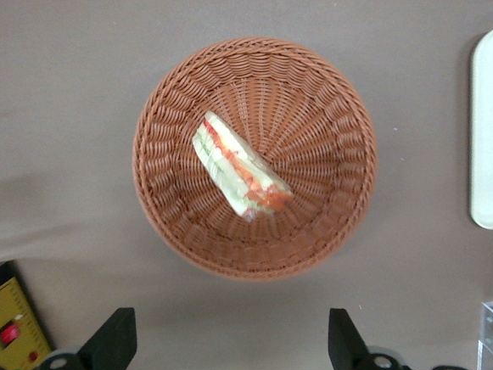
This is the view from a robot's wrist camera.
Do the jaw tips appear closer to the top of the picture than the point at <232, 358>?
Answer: yes
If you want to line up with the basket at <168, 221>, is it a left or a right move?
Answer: left
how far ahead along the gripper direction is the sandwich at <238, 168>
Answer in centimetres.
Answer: approx. 19.3 centimetres
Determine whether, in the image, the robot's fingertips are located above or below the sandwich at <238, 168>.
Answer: below
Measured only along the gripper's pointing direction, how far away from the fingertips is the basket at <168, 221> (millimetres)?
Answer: approx. 263 millimetres
